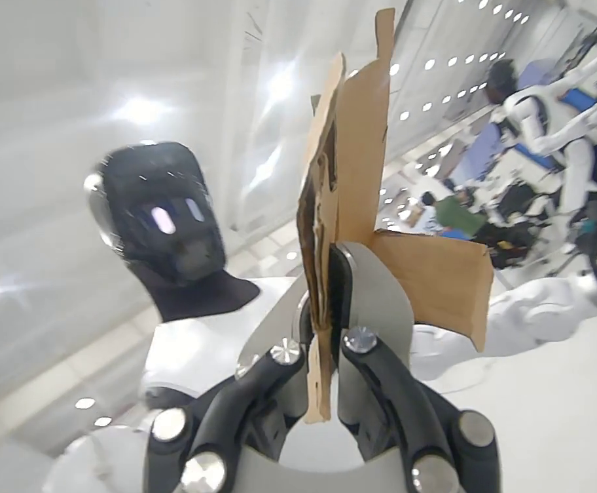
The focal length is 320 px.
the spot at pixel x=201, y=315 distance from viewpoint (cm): 45.3
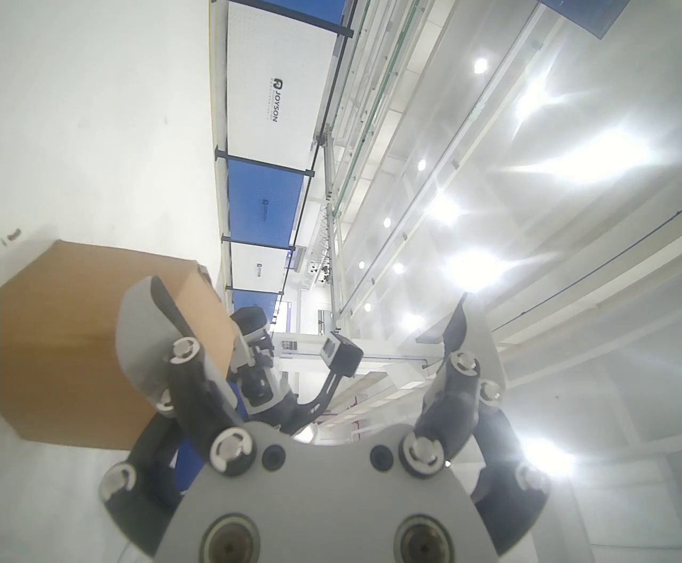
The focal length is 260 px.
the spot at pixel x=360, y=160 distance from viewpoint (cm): 572.0
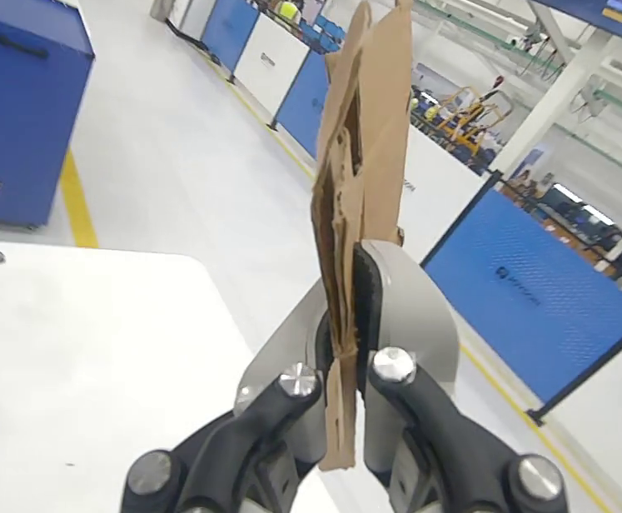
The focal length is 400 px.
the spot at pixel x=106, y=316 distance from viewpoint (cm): 81.9
